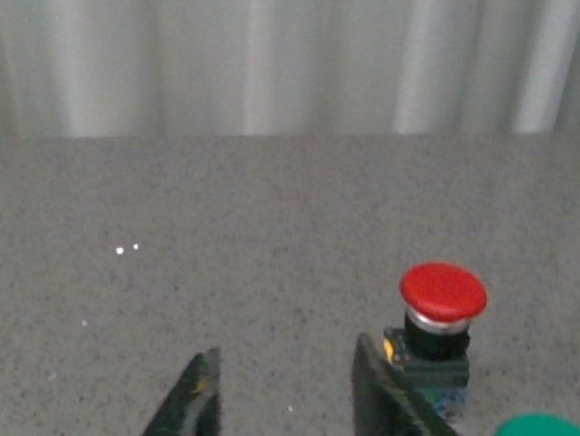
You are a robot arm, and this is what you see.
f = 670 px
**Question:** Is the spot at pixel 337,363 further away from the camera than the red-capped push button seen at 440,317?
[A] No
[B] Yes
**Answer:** [B] Yes

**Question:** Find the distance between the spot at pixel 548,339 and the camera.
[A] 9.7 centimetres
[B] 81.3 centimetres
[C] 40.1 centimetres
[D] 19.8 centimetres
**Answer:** [C] 40.1 centimetres

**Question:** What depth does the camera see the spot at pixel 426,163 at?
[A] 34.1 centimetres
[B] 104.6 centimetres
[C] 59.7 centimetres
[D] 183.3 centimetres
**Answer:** [C] 59.7 centimetres

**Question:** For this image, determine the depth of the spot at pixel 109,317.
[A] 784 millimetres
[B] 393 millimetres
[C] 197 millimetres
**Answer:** [B] 393 millimetres

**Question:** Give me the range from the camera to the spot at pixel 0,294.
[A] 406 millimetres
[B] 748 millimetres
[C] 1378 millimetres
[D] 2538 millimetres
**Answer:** [A] 406 millimetres

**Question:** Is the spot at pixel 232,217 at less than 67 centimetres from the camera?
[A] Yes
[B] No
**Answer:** [A] Yes

